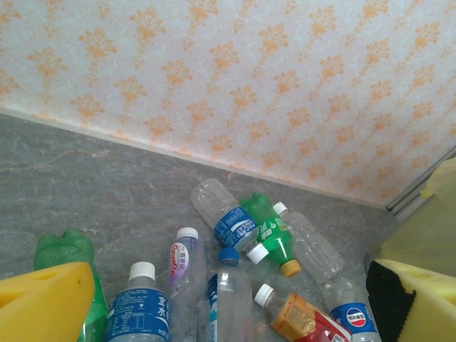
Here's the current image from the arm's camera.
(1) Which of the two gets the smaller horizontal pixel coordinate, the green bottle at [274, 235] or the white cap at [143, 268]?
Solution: the white cap
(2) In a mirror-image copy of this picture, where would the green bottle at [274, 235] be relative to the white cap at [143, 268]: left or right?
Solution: left
